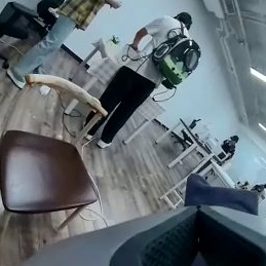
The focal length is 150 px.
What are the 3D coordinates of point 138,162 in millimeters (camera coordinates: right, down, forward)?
(59, 400, 2135)

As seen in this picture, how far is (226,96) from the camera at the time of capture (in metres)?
4.369

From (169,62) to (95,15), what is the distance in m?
0.858

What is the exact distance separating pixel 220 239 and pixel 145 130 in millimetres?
3299

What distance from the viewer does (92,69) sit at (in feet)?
4.770

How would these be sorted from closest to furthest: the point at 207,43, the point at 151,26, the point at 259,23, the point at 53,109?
the point at 151,26, the point at 53,109, the point at 259,23, the point at 207,43

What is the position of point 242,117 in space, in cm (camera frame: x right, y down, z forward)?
(376.4, -58.7, 448.0)

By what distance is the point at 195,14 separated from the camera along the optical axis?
2767 mm

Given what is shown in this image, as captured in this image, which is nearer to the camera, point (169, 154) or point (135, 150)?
point (135, 150)

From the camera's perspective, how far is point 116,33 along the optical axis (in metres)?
2.849

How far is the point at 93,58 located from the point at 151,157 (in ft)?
7.221

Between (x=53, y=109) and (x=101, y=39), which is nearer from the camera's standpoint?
(x=53, y=109)

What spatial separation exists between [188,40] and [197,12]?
2.545m

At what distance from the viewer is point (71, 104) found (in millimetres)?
1665

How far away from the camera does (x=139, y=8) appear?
2.598 meters

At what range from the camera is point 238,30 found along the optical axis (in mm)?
2486

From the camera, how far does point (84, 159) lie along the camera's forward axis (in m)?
1.460
